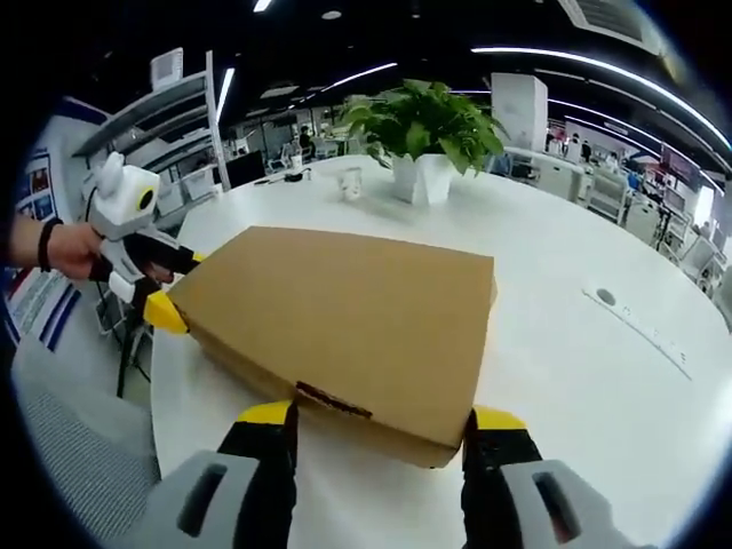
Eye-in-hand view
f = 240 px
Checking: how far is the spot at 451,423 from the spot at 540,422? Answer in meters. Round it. 0.14 meters
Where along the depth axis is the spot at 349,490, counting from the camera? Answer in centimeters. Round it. 13 centimeters
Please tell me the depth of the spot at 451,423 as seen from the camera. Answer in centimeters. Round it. 8 centimeters
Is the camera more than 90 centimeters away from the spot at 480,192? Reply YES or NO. NO
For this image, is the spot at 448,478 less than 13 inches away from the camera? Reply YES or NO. YES
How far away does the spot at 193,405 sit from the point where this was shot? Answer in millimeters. 179 millimeters
